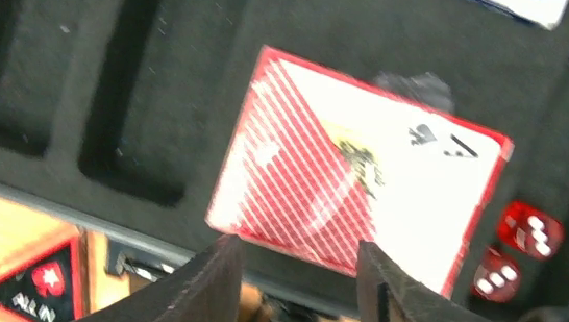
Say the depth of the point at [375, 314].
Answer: 102 millimeters
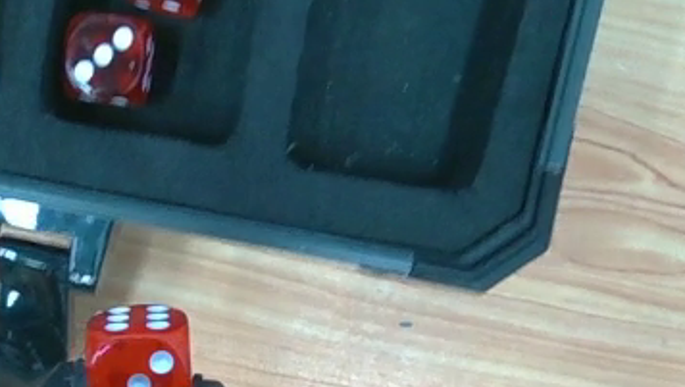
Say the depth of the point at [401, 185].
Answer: 176 millimeters
